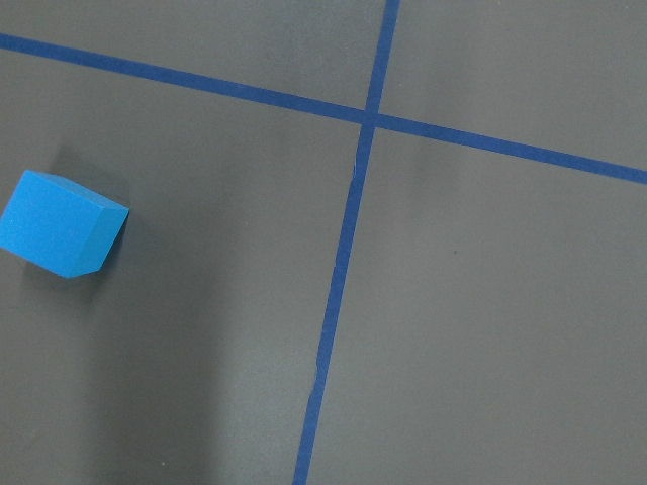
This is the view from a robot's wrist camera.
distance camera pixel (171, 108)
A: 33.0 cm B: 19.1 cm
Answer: A
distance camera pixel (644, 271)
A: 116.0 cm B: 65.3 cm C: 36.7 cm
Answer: C
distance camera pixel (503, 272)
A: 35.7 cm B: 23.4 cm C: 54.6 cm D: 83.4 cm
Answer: A
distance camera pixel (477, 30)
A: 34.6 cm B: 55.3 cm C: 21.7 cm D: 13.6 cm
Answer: A
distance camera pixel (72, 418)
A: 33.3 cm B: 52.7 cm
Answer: A
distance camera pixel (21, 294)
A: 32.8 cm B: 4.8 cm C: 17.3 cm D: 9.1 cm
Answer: A
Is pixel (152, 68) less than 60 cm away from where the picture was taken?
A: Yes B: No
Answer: A
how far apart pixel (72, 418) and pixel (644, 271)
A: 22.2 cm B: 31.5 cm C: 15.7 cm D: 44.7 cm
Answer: D
